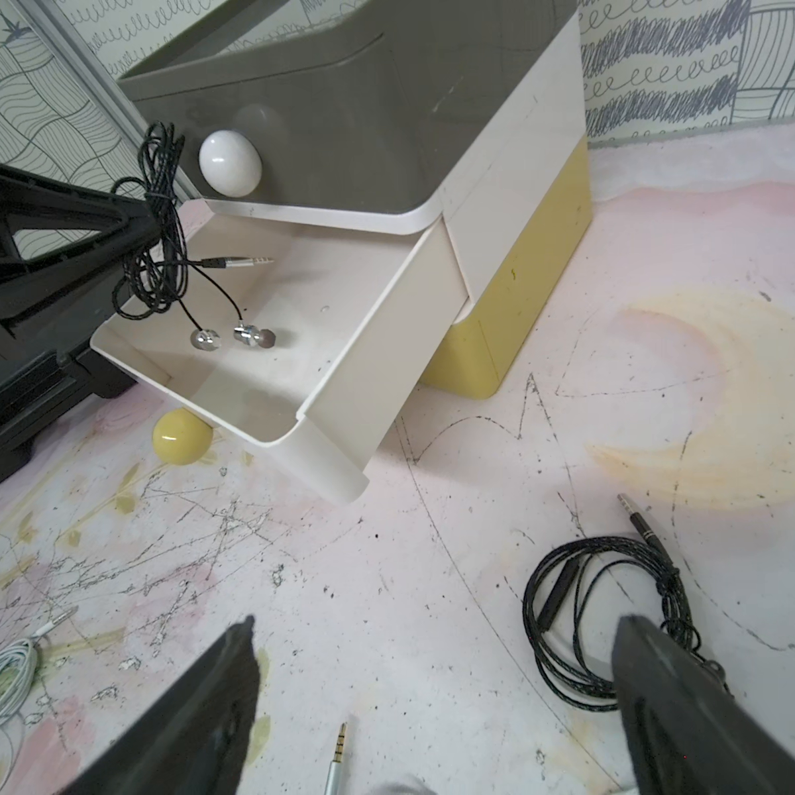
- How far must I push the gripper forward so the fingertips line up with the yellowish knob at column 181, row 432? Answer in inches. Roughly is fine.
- About 5 in
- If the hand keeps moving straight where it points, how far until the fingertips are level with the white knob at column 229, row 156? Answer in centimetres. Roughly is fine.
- About 18 cm
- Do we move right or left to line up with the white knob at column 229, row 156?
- Left
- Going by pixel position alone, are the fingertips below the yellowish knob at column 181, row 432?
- Yes
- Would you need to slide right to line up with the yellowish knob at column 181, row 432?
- No
